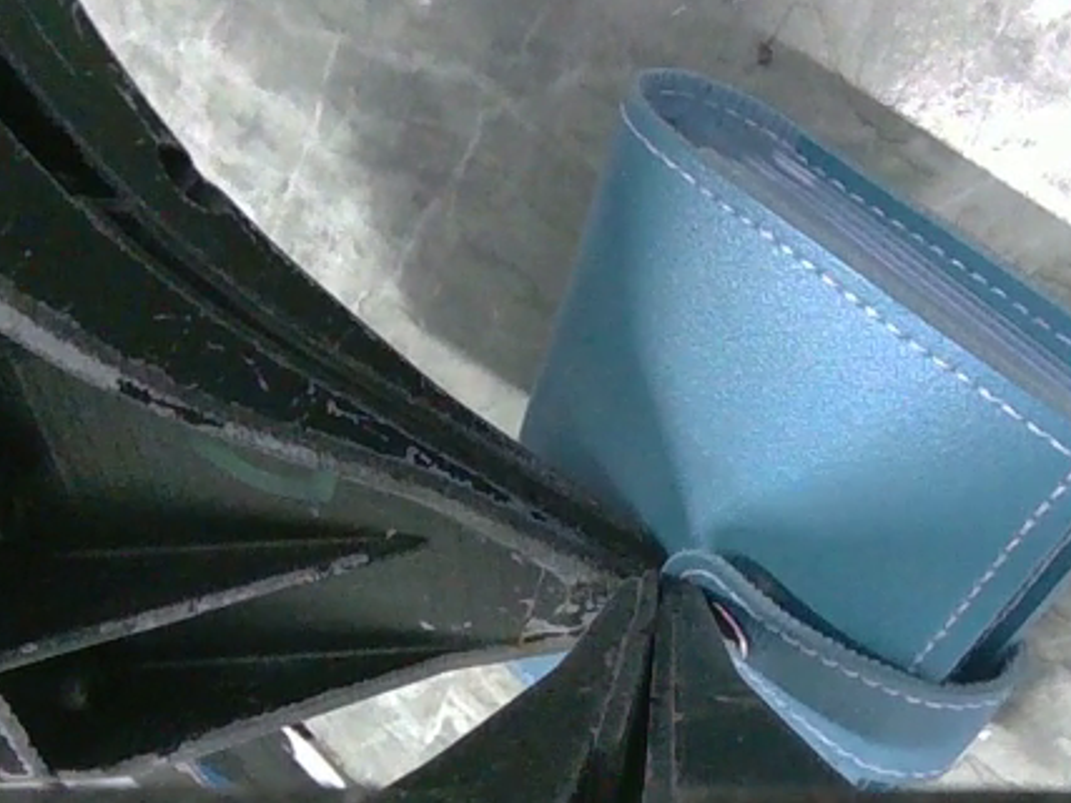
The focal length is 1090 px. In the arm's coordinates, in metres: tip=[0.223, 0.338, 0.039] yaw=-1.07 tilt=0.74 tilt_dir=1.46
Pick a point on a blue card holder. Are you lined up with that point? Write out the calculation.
Blue card holder: at (879, 435)
Where the gripper would land if lowered straight down: (768, 524)
Gap right in the image ~ 0.028 m
Gap up in the image ~ 0.031 m
Image right, in the arm's axes = (cos(yaw), sin(yaw)) = (cos(-1.07), sin(-1.07)) = (0.480, -0.877)
Image up, in the arm's axes = (-sin(yaw), cos(yaw)) = (0.877, 0.480)
Move = gap right * image right + gap up * image up = 0.028 * (0.480, -0.877) + 0.031 * (0.877, 0.480) = (0.041, -0.010) m
New position = tip + move = (0.223, 0.338) + (0.041, -0.010) = (0.264, 0.328) m
Distance to move = sqrt(0.041**2 + (-0.010)**2) = 0.042 m
Lined up (within 0.02 m)? 0.042 >= 0.02, so no
